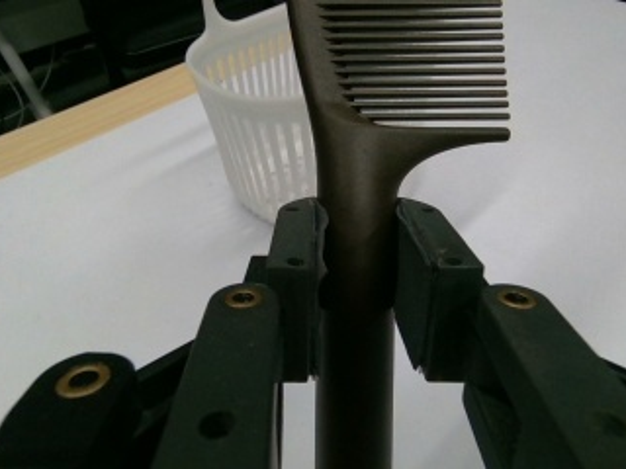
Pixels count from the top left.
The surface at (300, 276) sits 75mm from the camera.
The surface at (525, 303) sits 70mm from the camera.
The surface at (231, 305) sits 70mm from the camera.
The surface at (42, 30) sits 1343mm from the camera.
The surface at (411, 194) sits 267mm from the camera.
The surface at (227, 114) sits 197mm from the camera.
